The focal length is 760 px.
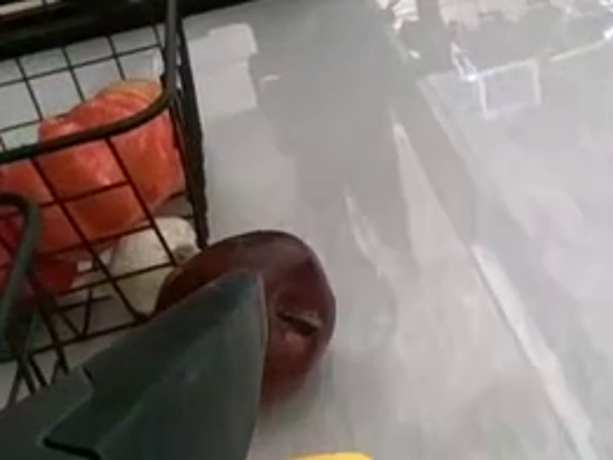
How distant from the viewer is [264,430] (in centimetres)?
32.9

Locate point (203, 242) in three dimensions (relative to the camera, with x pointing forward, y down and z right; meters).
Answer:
(0.407, 0.006, -0.052)

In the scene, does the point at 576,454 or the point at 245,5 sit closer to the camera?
the point at 576,454

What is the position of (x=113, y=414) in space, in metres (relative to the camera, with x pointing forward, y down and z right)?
(0.069, 0.016, -0.016)

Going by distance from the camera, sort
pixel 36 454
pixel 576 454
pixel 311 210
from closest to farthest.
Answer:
pixel 36 454
pixel 576 454
pixel 311 210

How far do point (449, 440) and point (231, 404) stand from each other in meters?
0.229

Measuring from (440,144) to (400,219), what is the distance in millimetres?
72

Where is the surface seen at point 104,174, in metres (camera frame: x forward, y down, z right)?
(0.343, -0.025, -0.087)

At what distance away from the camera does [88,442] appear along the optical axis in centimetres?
6.4

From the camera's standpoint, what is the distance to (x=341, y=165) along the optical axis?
0.469 meters

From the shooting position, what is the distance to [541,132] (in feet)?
1.471

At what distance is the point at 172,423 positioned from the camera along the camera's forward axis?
0.077 m

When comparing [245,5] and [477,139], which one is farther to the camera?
[245,5]

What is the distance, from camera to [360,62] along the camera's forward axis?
0.568 meters

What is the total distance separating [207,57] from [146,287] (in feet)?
1.014

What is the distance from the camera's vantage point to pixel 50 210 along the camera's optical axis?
1.125 feet

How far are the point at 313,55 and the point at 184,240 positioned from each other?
0.273m

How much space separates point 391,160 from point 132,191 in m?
0.174

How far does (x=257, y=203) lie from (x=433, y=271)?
12.7cm

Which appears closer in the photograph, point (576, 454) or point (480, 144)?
point (576, 454)

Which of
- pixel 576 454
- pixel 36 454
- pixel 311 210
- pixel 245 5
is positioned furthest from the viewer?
pixel 245 5

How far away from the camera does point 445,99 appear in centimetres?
50.2

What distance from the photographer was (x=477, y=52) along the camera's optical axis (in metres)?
0.541
